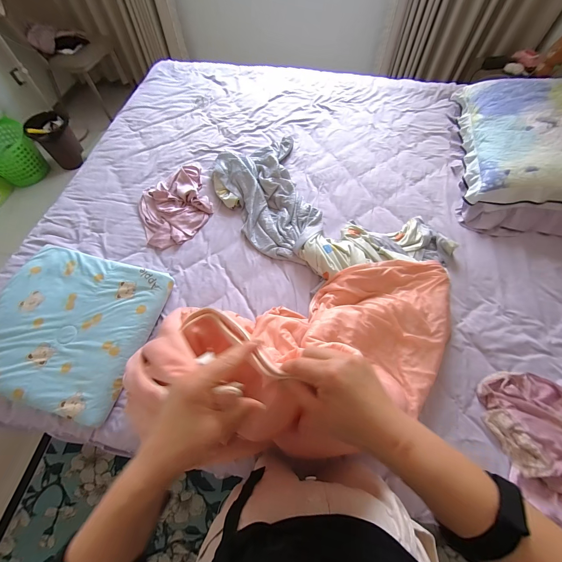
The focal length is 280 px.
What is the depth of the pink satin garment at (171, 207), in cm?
112.0
